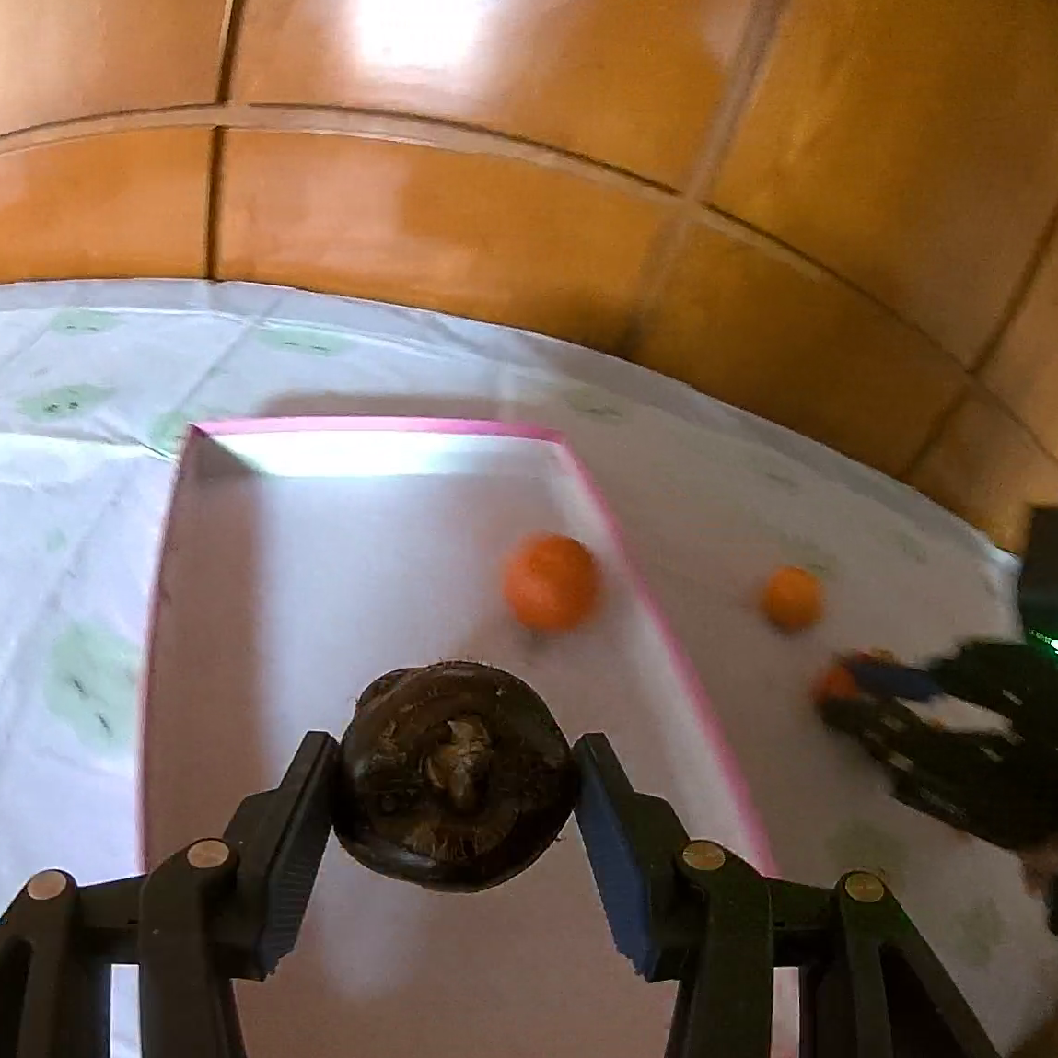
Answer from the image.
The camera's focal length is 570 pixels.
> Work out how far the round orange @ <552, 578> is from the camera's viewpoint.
20.8 cm
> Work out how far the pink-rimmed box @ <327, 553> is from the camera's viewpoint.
23.2 cm
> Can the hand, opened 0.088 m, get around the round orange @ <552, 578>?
Yes
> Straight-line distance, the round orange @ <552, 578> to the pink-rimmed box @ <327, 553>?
9.3 cm
